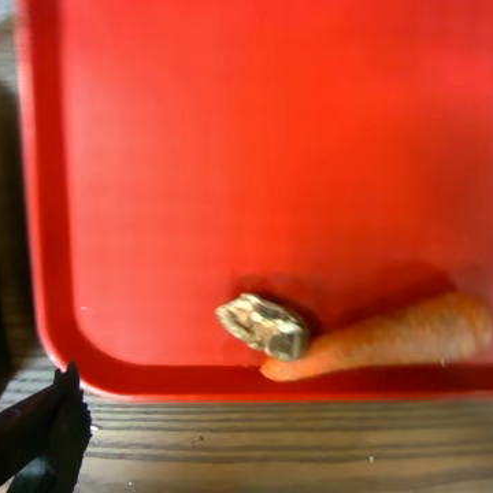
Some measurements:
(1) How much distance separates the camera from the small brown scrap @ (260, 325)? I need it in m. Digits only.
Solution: 0.24
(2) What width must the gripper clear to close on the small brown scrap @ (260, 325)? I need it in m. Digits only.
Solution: 0.03
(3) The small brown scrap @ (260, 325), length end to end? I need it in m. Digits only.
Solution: 0.05
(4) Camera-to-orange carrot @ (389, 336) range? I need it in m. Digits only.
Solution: 0.24
